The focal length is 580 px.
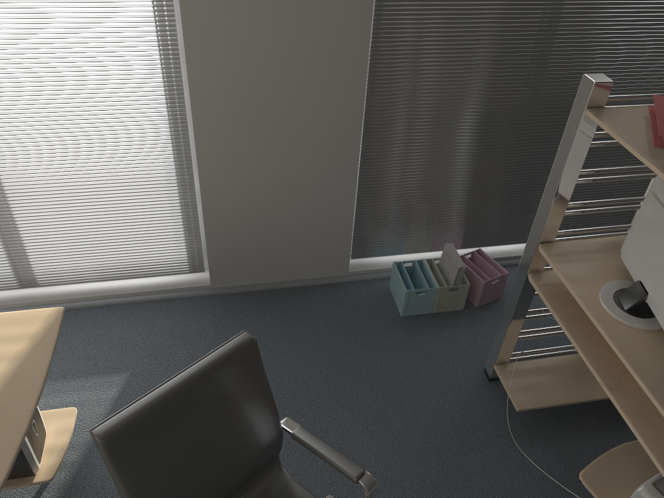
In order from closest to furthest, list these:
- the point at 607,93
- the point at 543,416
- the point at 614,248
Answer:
the point at 607,93 < the point at 614,248 < the point at 543,416

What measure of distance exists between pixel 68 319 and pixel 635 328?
8.76 feet

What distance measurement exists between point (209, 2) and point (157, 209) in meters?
1.09

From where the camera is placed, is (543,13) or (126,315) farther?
(126,315)

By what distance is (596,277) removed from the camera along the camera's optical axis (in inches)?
85.2

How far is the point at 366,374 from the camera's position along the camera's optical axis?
287 centimetres

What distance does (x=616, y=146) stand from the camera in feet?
10.8

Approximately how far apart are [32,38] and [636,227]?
2.44 meters

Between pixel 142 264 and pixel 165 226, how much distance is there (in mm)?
284

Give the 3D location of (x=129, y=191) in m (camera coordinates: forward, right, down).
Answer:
(2.84, -1.00, -0.28)

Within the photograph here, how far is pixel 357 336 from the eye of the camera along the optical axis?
3067 mm

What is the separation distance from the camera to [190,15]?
7.62 ft

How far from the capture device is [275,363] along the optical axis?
290 cm

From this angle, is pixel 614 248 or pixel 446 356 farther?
pixel 446 356

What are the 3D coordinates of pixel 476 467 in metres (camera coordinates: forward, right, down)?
(2.51, 0.63, 0.95)

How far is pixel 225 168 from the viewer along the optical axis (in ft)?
9.16

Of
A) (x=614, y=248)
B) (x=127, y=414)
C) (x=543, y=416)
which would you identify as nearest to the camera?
(x=127, y=414)

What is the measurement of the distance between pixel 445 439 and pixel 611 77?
2.03 meters

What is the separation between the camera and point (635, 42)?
2.88m

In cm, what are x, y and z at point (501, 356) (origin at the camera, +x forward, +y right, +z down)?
(276, 81, 52)

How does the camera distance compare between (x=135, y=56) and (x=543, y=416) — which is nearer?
(x=135, y=56)

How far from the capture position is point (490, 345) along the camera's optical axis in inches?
121

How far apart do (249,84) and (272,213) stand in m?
0.71
